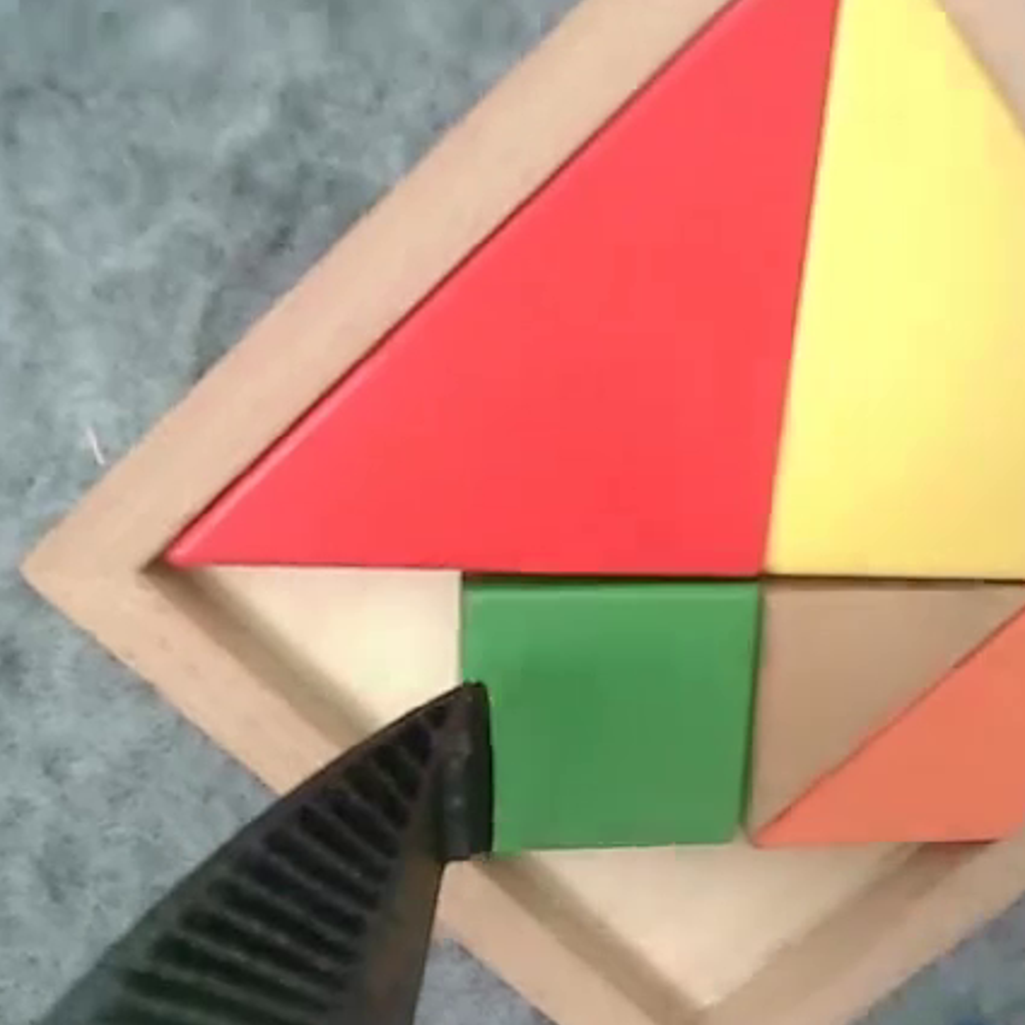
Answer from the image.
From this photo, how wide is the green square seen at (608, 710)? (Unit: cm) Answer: Around 3.3 centimeters.
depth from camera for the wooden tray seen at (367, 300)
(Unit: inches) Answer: Around 4.7 inches.
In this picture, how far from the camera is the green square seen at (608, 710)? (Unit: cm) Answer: Around 13.6 centimeters.
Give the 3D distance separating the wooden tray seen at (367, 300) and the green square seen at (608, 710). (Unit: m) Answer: Around 0.057 meters.
